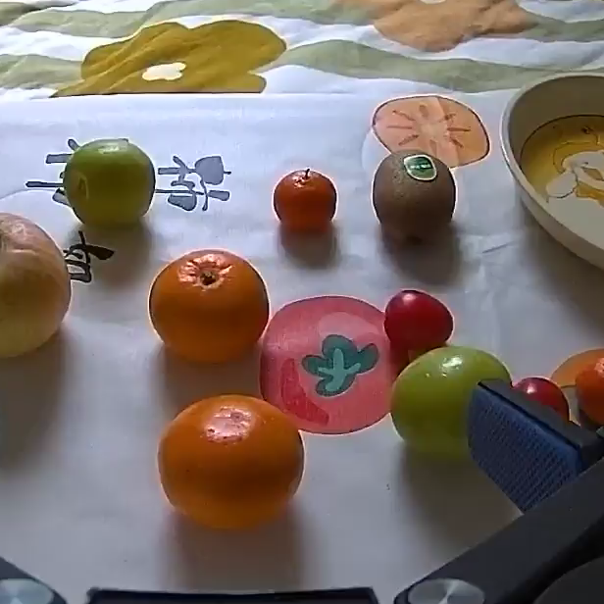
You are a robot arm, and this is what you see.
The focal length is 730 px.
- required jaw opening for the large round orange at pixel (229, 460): 59 mm
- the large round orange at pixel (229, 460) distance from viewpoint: 280 mm
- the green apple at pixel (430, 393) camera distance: 303 mm
